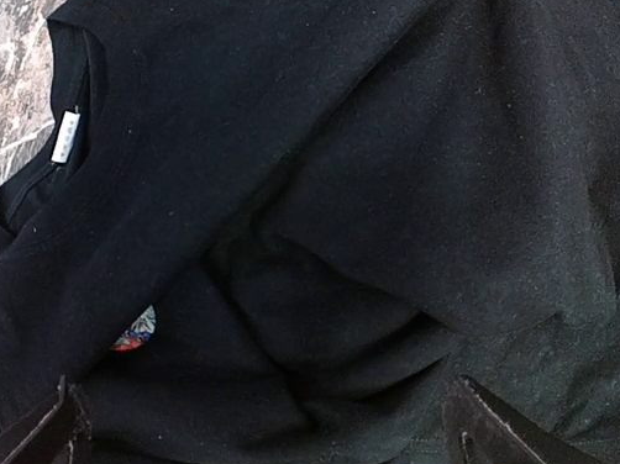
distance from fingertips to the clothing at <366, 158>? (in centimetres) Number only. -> 10.5
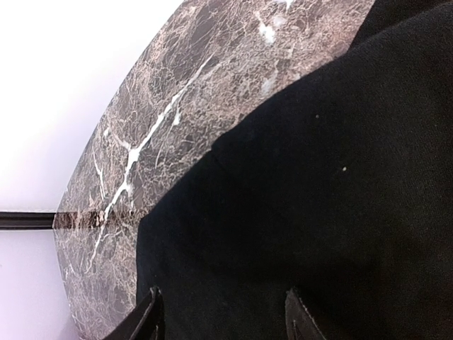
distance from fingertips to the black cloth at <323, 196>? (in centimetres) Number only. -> 5.8
